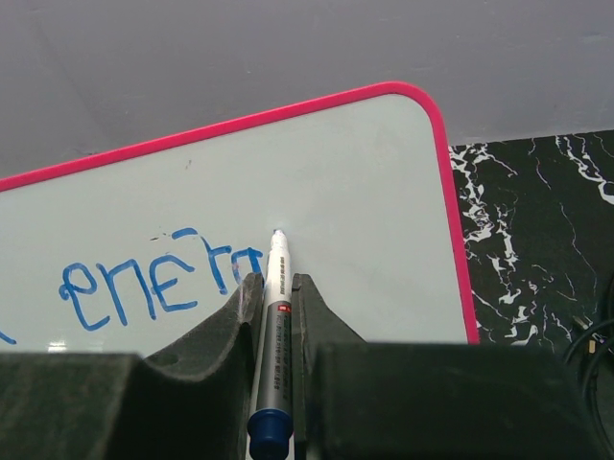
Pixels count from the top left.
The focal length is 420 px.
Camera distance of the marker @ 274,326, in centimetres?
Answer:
11.9 cm from the camera.
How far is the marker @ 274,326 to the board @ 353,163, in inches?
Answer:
Roughly 4.1 in.
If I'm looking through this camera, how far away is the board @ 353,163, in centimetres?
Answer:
Close to 19.8 cm.
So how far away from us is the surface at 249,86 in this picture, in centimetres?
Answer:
About 52.2 cm from the camera.
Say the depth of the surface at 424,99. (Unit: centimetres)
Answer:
It's about 19.5 cm away.
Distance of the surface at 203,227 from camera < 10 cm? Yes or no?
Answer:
No.
